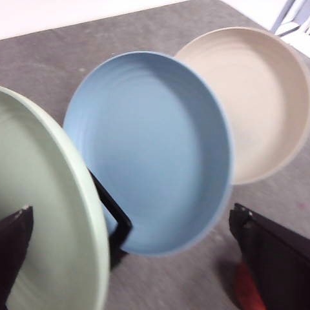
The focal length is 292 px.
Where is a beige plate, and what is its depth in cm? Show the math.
Location: (251, 97)
Endpoints: (225, 28), (287, 163)
Apparent span = √((287 - 225)² + (163 - 28)²) = 149 px
True span ≈ 19.4 cm
Depth = focal length × true span / apparent span = 292 × 19.4 / 149 = 38.0 cm
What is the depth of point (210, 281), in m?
0.072
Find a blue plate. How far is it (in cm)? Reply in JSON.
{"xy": [148, 148], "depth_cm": 31.4}
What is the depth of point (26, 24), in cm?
57.0
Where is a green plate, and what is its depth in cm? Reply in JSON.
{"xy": [12, 181], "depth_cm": 25.2}
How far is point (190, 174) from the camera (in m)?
0.281
